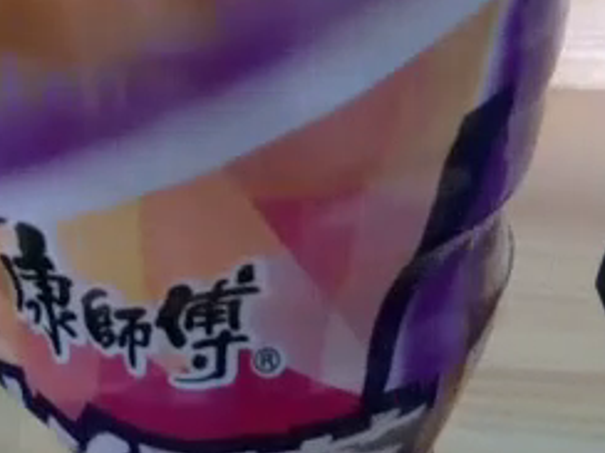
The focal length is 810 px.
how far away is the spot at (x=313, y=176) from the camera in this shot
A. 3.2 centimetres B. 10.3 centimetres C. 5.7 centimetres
C.
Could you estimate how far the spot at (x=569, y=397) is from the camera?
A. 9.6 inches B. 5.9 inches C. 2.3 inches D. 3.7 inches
A.
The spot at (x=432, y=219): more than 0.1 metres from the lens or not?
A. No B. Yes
A.
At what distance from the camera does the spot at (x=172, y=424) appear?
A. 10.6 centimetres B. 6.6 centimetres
B.
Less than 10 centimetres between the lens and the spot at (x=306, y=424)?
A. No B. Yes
B.
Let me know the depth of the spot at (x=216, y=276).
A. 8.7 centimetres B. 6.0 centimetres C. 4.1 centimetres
B.
